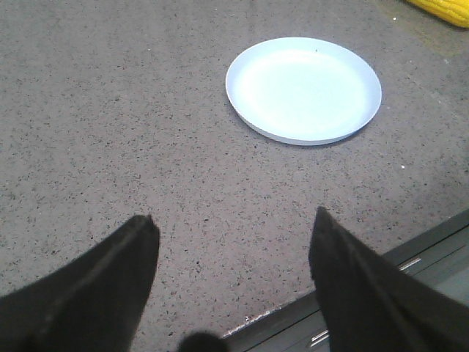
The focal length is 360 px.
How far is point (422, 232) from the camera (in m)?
0.332
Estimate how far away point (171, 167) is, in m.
0.376
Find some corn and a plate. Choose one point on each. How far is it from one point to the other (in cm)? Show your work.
Corn: pixel (456, 17), depth ≈ 51.7 cm
Plate: pixel (302, 91), depth ≈ 44.4 cm
Gap in the image plane ≈ 26.2 cm
Depth gap = 51.7 - 44.4 = 7.3 cm
Distance = √(gap in the image plane² + depth gap²) = √(26.2² + 7.3²) = 27.2 cm
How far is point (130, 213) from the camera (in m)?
0.342
